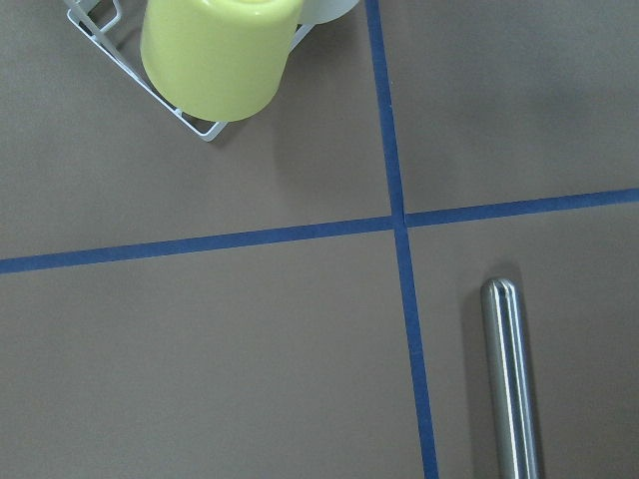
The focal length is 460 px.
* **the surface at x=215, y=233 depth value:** 327 mm
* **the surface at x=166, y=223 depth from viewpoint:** 326 mm
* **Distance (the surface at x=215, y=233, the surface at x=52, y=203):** 116 mm
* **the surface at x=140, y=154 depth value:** 328 mm
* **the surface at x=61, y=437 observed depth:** 316 mm
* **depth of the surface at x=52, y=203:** 325 mm
